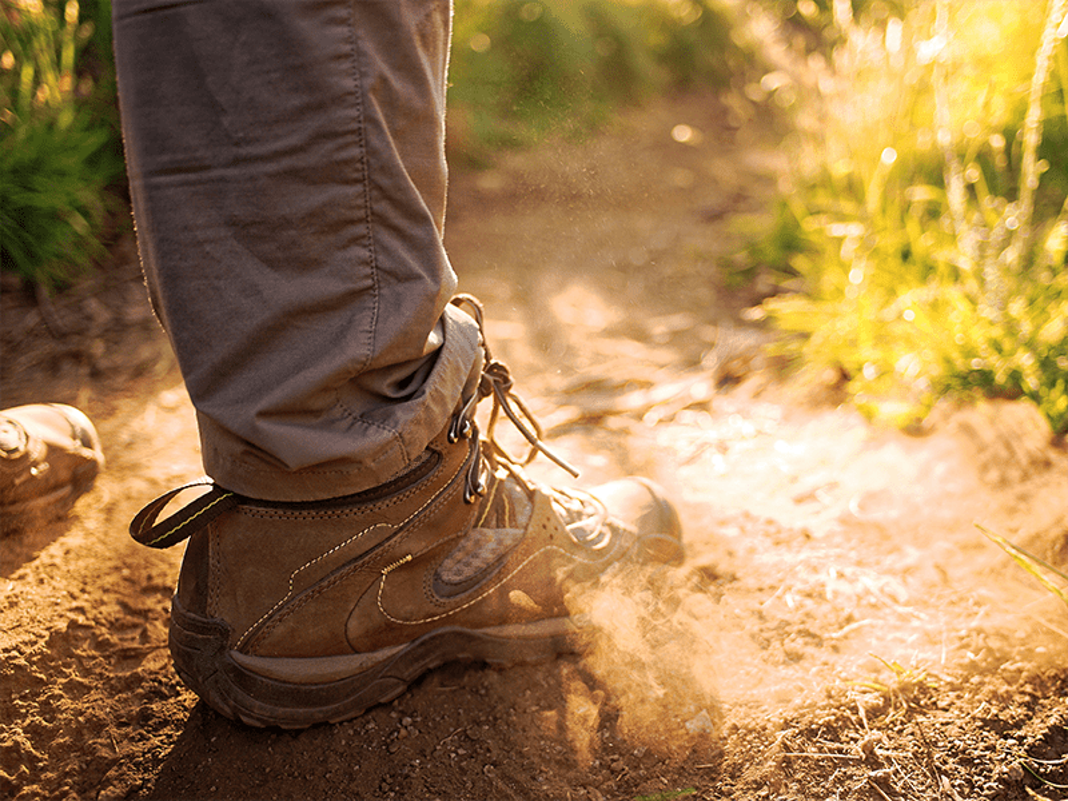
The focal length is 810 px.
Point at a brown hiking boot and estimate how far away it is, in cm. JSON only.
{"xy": [391, 574], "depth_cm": 39.7}
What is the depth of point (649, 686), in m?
0.427
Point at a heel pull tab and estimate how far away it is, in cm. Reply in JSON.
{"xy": [182, 515], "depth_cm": 36.2}
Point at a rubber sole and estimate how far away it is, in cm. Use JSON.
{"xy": [338, 674], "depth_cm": 39.9}
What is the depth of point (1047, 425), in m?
0.568
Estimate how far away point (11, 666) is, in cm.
40.1
